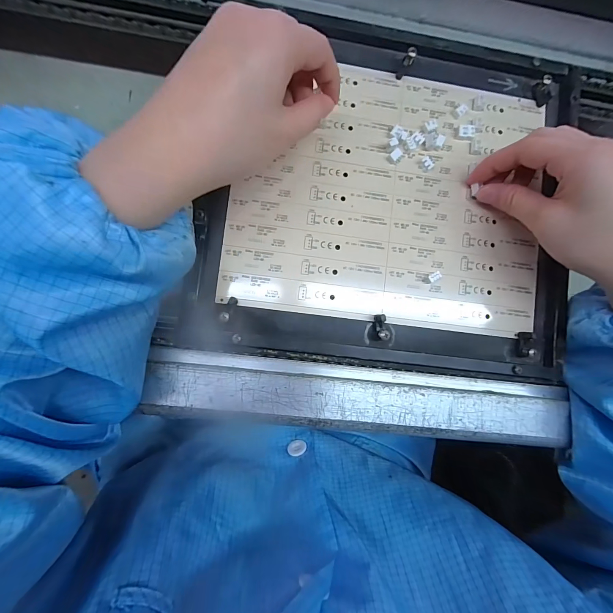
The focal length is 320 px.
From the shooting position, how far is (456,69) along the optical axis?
0.884 feet

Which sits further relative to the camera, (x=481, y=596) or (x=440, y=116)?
(x=440, y=116)

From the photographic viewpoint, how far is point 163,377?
0.225 m

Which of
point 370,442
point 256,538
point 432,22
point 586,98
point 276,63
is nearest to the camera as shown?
point 276,63

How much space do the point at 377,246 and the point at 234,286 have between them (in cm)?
11.8

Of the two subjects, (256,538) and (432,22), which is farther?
(432,22)

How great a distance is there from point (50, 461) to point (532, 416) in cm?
33.4

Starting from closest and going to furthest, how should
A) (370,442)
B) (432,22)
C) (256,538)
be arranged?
(256,538) < (432,22) < (370,442)

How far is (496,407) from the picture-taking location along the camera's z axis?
0.817ft

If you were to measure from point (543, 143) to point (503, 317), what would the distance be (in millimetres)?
129

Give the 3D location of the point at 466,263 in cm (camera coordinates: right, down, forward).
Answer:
(13.3, -3.6, 26.5)

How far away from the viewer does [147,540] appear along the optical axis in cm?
20.1

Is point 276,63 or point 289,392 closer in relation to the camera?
point 276,63

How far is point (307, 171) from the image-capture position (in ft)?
0.840

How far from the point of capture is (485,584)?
0.206 m

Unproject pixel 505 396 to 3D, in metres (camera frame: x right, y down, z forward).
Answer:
(0.157, 0.071, 0.251)

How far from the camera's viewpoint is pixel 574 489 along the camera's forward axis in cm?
26.7

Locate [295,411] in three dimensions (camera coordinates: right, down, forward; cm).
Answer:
(-0.8, 7.7, 23.4)

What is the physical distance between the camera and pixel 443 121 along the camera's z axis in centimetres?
27.1

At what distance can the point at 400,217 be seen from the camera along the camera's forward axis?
0.262 metres

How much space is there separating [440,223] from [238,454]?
0.292 meters

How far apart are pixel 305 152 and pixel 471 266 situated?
0.165 meters

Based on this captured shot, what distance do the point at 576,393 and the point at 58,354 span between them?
35.1 centimetres
